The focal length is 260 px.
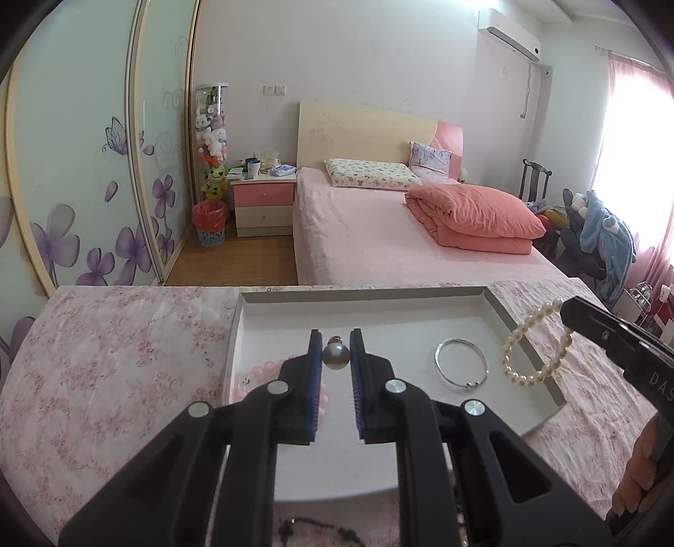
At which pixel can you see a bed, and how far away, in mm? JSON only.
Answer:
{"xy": [400, 235], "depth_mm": 1171}

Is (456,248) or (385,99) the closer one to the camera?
(456,248)

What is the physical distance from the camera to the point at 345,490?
144mm

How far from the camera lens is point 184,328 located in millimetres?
255

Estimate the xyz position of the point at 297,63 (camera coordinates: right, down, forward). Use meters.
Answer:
(-0.293, -1.591, 1.454)

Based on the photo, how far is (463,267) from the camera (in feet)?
3.31

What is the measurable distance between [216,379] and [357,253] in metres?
0.83

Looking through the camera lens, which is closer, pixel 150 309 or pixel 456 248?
pixel 150 309

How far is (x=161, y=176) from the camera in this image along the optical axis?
1249mm

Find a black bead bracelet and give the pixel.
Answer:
[320,534]

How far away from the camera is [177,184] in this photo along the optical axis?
1522mm

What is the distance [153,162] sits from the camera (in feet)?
3.66

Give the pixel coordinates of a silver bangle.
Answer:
(461, 368)

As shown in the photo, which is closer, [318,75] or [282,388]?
[282,388]

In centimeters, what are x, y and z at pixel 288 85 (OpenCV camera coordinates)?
(-35.9, -143.3, 155.4)

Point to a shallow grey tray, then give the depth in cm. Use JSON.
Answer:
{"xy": [496, 306], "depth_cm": 29.9}

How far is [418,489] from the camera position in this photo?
0.04 metres

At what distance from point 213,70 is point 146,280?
1594 millimetres

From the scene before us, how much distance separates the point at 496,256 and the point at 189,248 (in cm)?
196.9

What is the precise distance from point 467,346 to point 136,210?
1485 mm

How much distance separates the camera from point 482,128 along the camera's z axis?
197.0cm
